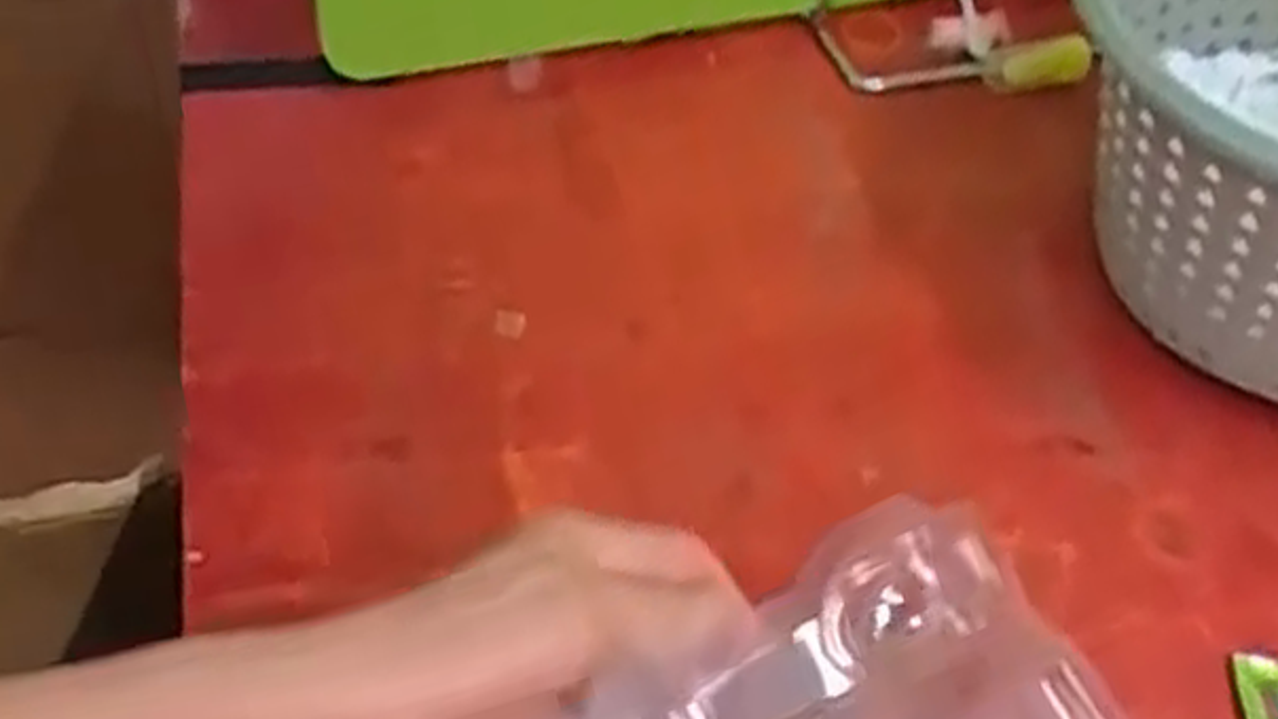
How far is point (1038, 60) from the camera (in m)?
0.65
